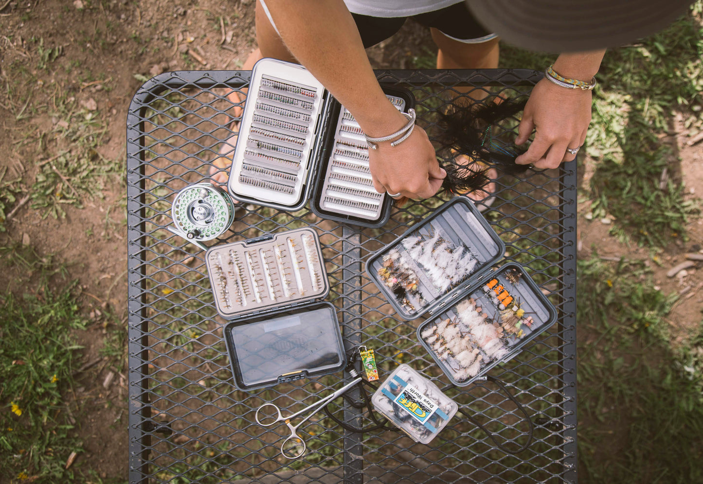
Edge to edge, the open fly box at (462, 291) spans 5 inches.
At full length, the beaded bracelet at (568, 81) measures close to 2 inches.
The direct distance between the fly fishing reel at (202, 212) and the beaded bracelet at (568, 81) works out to 17 inches.
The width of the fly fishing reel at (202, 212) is 3 inches.
